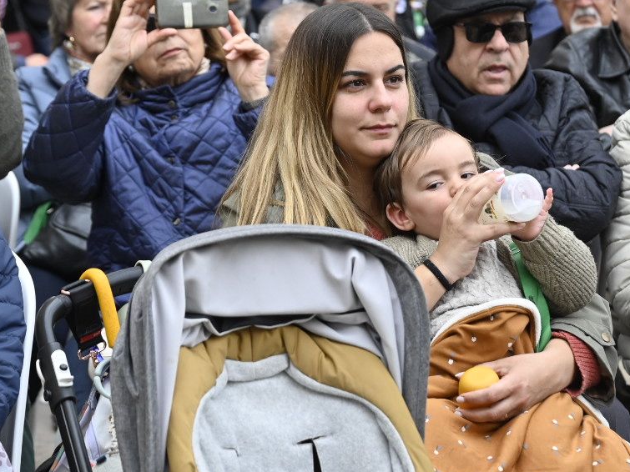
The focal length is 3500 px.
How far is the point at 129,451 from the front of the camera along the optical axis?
696 cm

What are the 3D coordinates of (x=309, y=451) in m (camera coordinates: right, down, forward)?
(-0.01, 0.44, 7.19)

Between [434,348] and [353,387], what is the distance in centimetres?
131

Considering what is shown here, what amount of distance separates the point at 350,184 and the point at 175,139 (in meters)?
1.77

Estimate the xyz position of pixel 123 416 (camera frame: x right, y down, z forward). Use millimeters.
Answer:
(-379, 356, 6929)

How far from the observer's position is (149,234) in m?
10.5

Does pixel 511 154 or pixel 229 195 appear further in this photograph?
pixel 511 154

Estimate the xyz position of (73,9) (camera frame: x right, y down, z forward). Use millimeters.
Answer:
(-932, -876, 13548)

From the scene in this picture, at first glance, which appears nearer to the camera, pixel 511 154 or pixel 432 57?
pixel 511 154

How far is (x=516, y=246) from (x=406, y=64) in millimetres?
609

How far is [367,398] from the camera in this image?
7.25 metres

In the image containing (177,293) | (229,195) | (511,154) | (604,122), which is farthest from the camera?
(604,122)

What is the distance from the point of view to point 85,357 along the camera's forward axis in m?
8.55

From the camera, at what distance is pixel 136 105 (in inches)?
430

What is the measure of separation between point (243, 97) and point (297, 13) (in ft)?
8.45

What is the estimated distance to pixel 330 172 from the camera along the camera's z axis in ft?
29.2

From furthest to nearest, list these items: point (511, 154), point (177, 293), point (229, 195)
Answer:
point (511, 154) → point (229, 195) → point (177, 293)

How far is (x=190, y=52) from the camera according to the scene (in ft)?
36.1

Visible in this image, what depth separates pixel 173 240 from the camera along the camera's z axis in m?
10.7

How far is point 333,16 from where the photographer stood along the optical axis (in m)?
9.13

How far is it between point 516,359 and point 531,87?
8.21 ft

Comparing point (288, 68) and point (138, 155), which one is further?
point (138, 155)

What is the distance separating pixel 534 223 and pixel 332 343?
4.66ft
